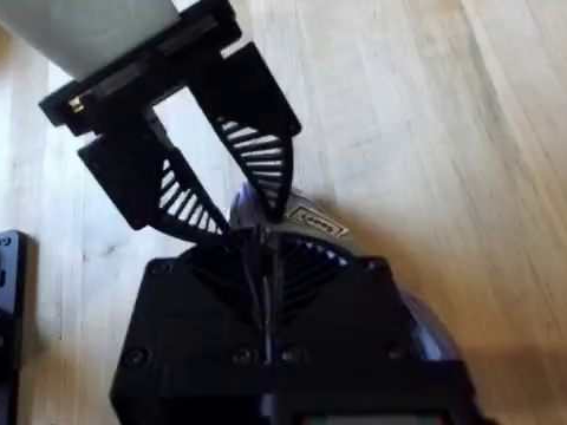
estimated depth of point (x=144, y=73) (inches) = 7.7
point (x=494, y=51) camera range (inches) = 14.0
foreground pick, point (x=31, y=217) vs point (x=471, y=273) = point (x=471, y=273)
